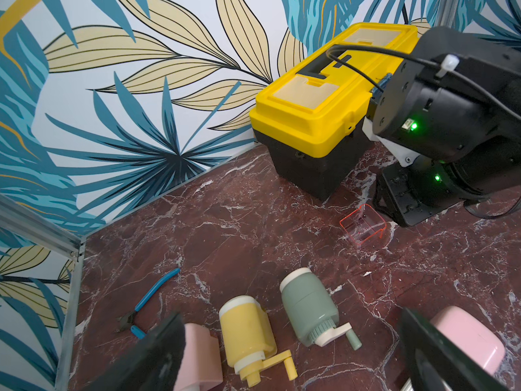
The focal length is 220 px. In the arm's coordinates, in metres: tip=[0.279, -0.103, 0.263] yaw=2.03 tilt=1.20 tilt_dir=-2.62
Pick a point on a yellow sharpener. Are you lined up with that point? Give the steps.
Yellow sharpener: at (250, 346)
Where the gripper would land if it went straight down: (323, 373)
Offset right in the image ~ -0.076 m
Offset up in the image ~ 0.018 m
Image right, in the arm's axes = (cos(yaw), sin(yaw)) = (cos(2.03), sin(2.03)) = (-0.443, 0.896)
Image up, in the arm's axes = (-sin(yaw), cos(yaw)) = (-0.896, -0.443)
Move = offset right * image right + offset up * image up = -0.076 * (-0.443, 0.896) + 0.018 * (-0.896, -0.443) = (0.018, -0.076) m
New position = tip + move = (0.279, -0.103) + (0.018, -0.076) = (0.297, -0.179) m
Distance to move = sqrt(0.018**2 + (-0.076)**2) = 0.078 m
Lined up (within 0.02 m)? 0.078 >= 0.02, so no
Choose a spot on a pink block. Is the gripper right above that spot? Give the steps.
Pink block: at (454, 322)
Where the gripper would land if it went straight down: (323, 373)
Offset right in the image ~ 0.143 m
Offset up in the image ~ 0.032 m
Image right, in the arm's axes = (cos(yaw), sin(yaw)) = (cos(2.03), sin(2.03)) = (-0.443, 0.896)
Image up, in the arm's axes = (-sin(yaw), cos(yaw)) = (-0.896, -0.443)
Move = offset right * image right + offset up * image up = 0.143 * (-0.443, 0.896) + 0.032 * (-0.896, -0.443) = (-0.092, 0.114) m
New position = tip + move = (0.279, -0.103) + (-0.092, 0.114) = (0.187, 0.011) m
Distance to move = sqrt((-0.092)**2 + 0.114**2) = 0.146 m
Lined up (within 0.02 m)? 0.146 >= 0.02, so no
